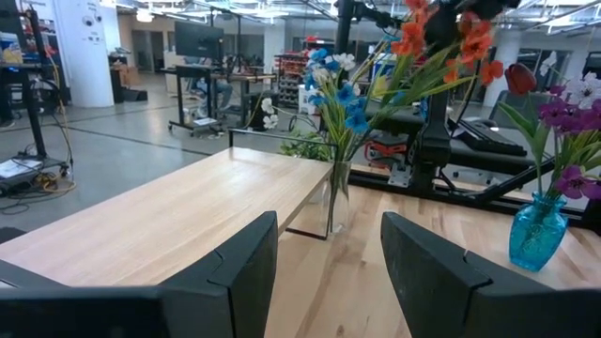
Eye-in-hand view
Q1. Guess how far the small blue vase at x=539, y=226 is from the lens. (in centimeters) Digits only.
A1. 49.6

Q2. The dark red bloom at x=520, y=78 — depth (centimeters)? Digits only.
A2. 46.0

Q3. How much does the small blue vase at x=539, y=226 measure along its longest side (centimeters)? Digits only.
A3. 12.6

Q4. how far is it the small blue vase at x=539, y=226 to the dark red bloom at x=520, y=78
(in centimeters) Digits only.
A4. 24.3

